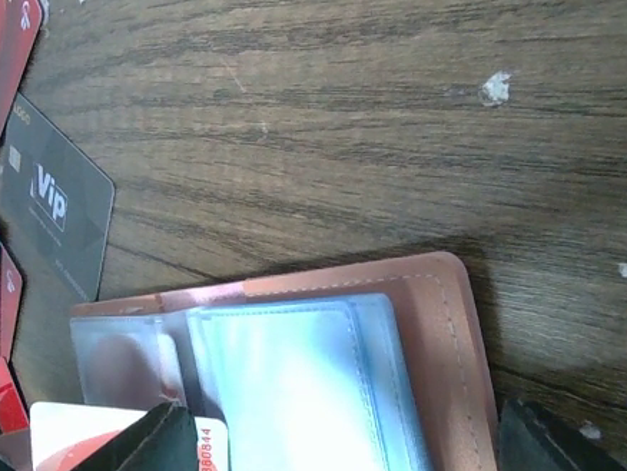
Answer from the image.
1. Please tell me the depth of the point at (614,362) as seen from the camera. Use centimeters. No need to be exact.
8 centimeters
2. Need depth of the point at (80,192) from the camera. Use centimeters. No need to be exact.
20 centimeters
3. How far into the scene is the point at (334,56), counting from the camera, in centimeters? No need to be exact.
11 centimeters
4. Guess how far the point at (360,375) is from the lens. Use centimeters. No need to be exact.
11 centimeters
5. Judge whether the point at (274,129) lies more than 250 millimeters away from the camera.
no
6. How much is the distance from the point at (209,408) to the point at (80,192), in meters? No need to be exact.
0.10 meters
